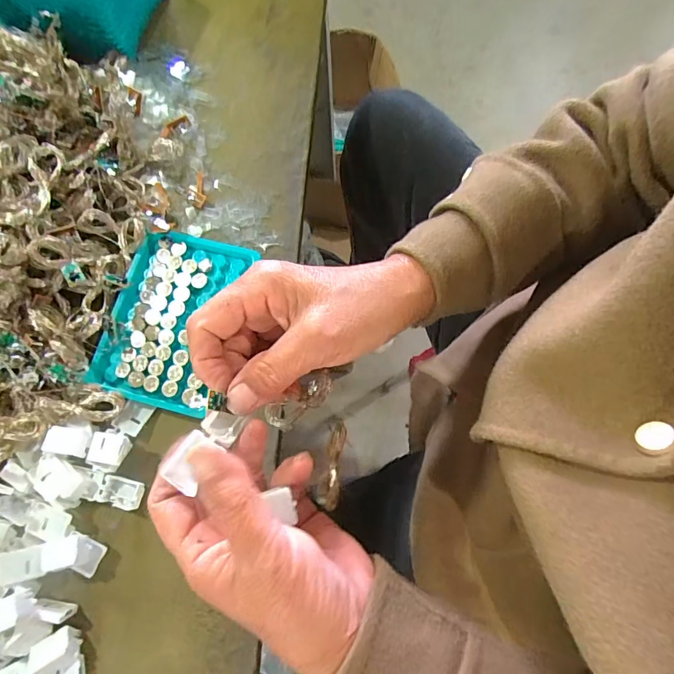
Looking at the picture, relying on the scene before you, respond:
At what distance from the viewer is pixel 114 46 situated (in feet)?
1.242

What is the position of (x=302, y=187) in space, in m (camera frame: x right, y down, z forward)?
(-0.029, -0.125, 0.370)

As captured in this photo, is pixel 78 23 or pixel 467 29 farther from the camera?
pixel 467 29

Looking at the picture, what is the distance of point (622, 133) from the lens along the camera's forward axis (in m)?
0.265

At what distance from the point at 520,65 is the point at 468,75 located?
0.521ft

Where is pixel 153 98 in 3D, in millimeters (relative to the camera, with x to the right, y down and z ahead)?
(-160, -208, 386)

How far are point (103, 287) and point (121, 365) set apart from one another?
2.46 inches

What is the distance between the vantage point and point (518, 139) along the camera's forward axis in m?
1.439

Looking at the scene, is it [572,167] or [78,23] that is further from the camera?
[78,23]

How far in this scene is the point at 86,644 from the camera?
0.919ft

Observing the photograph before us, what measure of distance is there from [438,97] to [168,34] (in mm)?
1154

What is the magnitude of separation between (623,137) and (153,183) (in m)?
0.338

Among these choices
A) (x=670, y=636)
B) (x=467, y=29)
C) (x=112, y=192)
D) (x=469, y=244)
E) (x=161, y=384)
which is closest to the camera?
(x=670, y=636)

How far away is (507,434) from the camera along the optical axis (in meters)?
0.220

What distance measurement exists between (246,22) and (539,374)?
403 mm

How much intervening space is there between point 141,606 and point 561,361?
294 millimetres

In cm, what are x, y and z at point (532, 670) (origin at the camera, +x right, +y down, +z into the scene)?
(9.4, 16.0, 21.2)

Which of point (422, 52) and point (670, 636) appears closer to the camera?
point (670, 636)

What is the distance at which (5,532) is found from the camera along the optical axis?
285 millimetres

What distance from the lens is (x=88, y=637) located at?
0.282 meters

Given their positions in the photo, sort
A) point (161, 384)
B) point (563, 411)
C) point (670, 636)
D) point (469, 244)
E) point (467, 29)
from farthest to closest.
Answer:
point (467, 29)
point (161, 384)
point (469, 244)
point (563, 411)
point (670, 636)

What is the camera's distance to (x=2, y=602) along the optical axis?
0.879 feet

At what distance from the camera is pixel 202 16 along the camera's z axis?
0.413m
